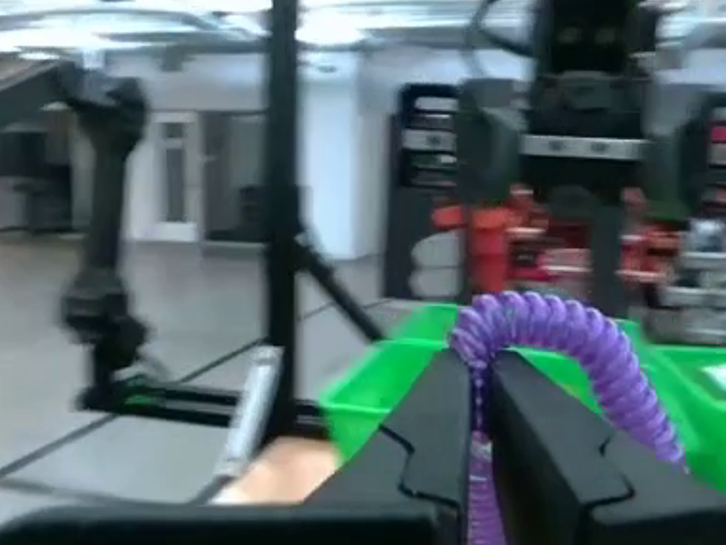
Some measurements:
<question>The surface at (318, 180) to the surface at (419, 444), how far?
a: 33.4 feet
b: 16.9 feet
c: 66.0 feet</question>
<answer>b: 16.9 feet</answer>
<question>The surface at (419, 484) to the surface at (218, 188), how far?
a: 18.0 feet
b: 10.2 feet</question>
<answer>a: 18.0 feet</answer>
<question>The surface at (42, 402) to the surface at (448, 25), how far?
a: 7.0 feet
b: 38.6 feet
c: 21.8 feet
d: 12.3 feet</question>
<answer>d: 12.3 feet</answer>
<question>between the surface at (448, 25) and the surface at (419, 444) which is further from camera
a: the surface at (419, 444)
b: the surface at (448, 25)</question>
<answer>b: the surface at (448, 25)</answer>
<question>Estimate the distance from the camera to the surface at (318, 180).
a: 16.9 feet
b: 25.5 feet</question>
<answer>a: 16.9 feet</answer>
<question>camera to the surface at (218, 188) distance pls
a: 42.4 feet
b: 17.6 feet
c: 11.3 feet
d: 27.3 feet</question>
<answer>b: 17.6 feet</answer>
